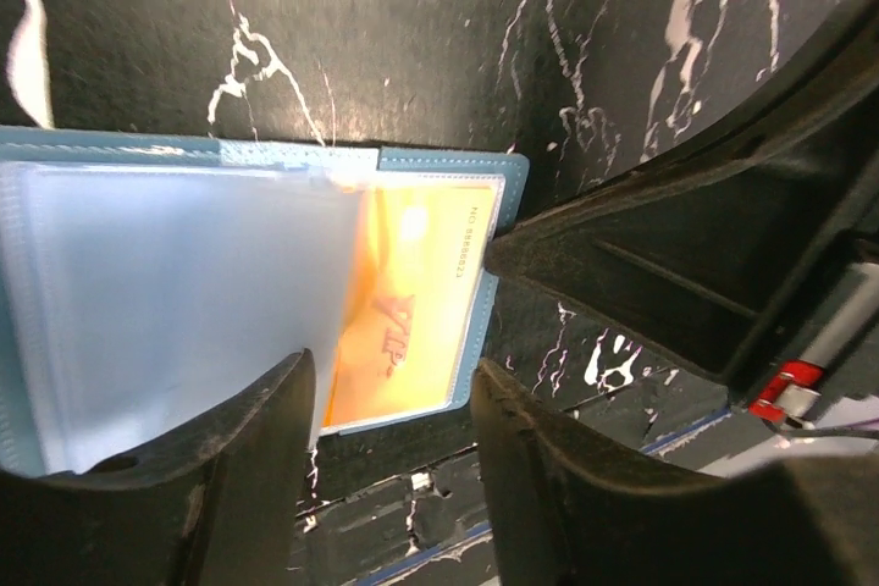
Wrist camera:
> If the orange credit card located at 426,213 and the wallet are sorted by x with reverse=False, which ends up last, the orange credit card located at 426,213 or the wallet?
the orange credit card
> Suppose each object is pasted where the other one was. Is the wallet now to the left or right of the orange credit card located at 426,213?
right
